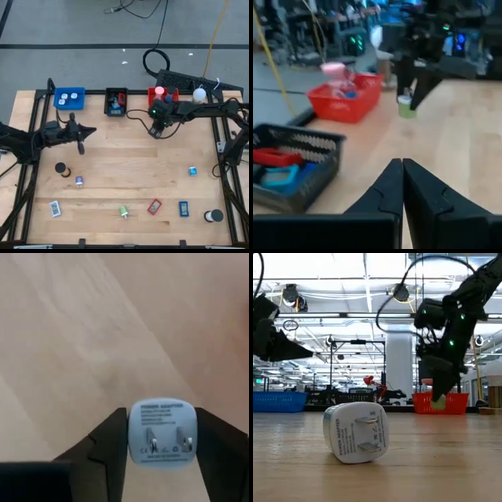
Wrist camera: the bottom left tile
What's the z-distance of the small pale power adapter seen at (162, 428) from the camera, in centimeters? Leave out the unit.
8.7
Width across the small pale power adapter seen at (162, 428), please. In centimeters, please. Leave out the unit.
2.8
